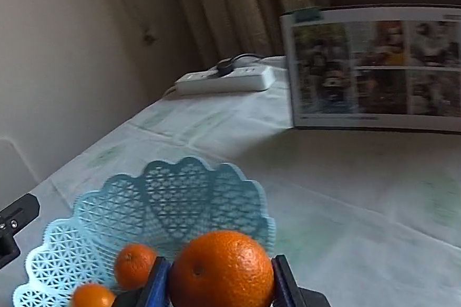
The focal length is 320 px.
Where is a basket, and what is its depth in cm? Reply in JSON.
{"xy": [166, 207], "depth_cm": 30.6}
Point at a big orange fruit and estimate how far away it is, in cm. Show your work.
Pixel: (222, 275)
Edge pixels: (169, 278), (272, 287)
Apparent span = √((272 − 169)² + (287 − 278)²) = 103 px
Physical span ≈ 3.5 cm
Distance from the camera = focal length × physical span ÷ apparent span = 320 × 3.5 ÷ 103 = 10.9 cm
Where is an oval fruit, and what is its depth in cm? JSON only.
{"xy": [90, 301], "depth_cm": 22.0}
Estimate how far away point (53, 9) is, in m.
0.65
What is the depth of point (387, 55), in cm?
30.3
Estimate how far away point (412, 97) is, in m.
0.31
